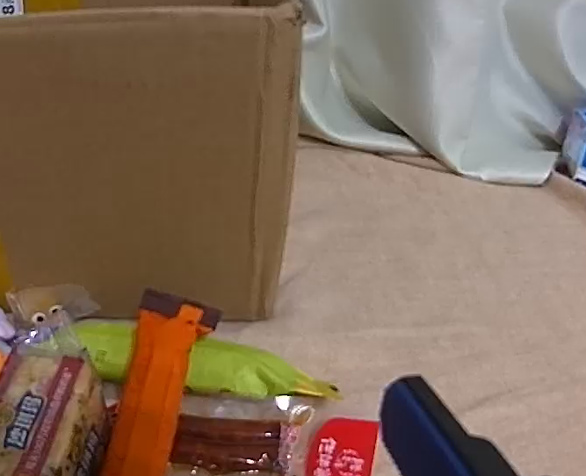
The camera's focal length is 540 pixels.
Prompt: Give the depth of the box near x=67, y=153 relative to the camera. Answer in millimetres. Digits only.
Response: 212

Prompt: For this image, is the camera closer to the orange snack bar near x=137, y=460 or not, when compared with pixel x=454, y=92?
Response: Yes.

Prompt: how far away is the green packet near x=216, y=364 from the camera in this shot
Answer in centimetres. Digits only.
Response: 23.1

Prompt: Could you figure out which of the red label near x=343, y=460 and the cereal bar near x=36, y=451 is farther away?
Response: red label

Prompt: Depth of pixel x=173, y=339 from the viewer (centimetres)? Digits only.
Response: 21.5

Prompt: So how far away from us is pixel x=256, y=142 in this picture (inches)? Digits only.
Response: 8.8

